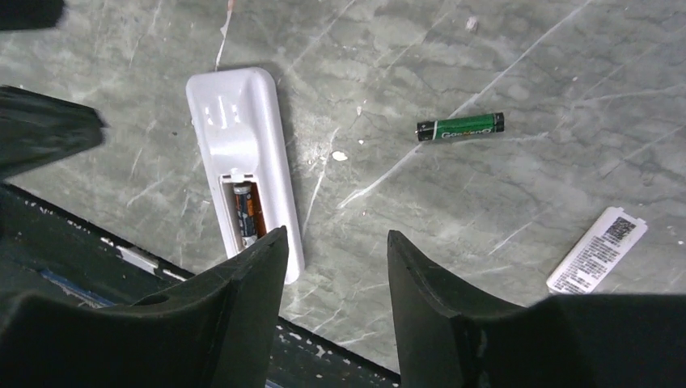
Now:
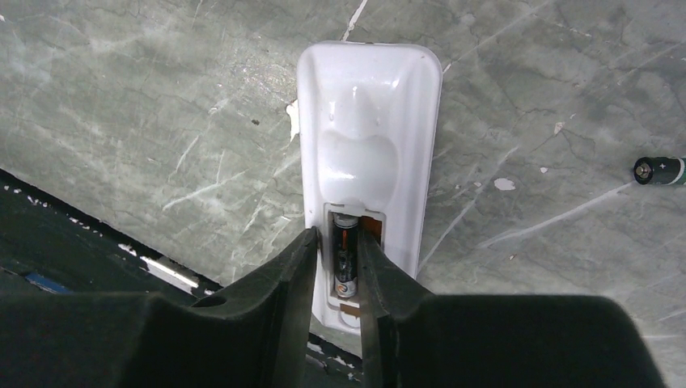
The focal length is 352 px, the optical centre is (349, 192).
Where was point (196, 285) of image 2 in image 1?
[157, 266]
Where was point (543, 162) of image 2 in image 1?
[358, 136]
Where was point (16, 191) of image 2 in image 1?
[32, 204]
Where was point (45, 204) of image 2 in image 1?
[51, 212]
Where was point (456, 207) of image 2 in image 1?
[314, 177]
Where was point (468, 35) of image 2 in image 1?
[285, 59]
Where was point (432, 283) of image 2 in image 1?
[316, 242]
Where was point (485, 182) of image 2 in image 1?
[326, 156]
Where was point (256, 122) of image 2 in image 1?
[175, 133]
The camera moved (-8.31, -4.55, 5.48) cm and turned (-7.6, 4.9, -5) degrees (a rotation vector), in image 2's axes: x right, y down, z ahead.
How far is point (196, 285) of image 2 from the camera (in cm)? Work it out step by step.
In image 1: (157, 266)
Lens distortion: small
With the camera's turn undone = (157, 266) rotated by (7.6, -4.9, 5) degrees = (116, 202)
Parallax in y = 202 - 285 = -83 px
Pixels from centre = 202 - 192 = 10 px
Depth = (focal length × move down - pixels from centre × move ahead) / parallax = (352 × (-4.55) - 10 × 5.48) / (-83) = (-1601.6 - 54.8) / (-83) = -1656.4 / (-83) = 20.0 cm
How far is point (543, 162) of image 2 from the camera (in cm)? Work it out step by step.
In image 1: (358, 136)
Lens distortion: small
With the camera's turn undone = (358, 136) rotated by (7.6, -4.9, 5) degrees = (335, 86)
Parallax in x = 335 - 543 = -208 px
Pixels from centre = 335 - 349 = -14 px
Depth = (focal length × move right - pixels from centre × move ahead) / parallax = (352 × (-8.31) - (-14) × 5.48) / (-208) = (-2925.12 - (-76.72)) / (-208) = -2848.4 / (-208) = 13.7 cm
